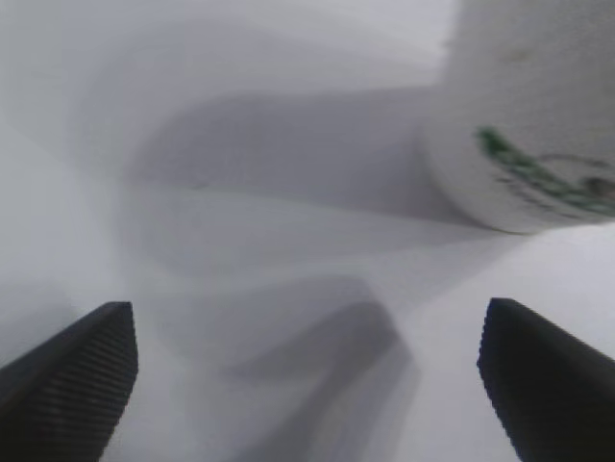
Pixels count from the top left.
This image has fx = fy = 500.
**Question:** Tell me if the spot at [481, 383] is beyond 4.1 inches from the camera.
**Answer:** Yes

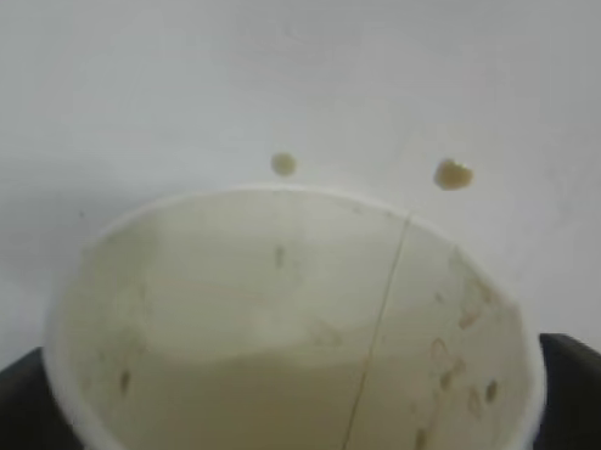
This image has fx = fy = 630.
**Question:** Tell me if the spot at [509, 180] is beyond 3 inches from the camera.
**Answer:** Yes

